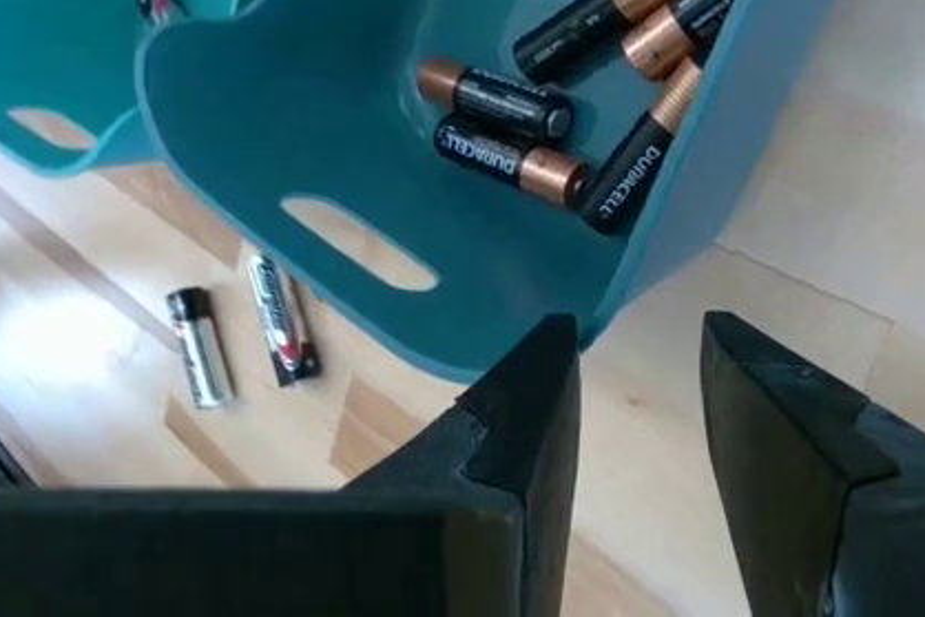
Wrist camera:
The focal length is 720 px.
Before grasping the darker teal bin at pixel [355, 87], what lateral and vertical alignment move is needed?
2.9 inches left and 0.7 inches up
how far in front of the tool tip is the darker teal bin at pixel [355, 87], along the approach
~4.7 inches
